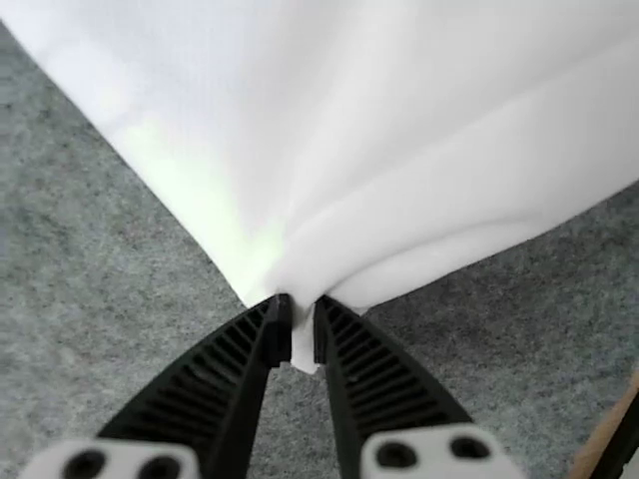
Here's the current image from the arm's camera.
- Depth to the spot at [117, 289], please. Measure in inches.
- 6.0 in
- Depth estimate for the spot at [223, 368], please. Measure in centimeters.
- 9.9 cm
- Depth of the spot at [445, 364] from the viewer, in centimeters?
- 16.6 cm
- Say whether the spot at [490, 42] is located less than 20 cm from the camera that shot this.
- Yes
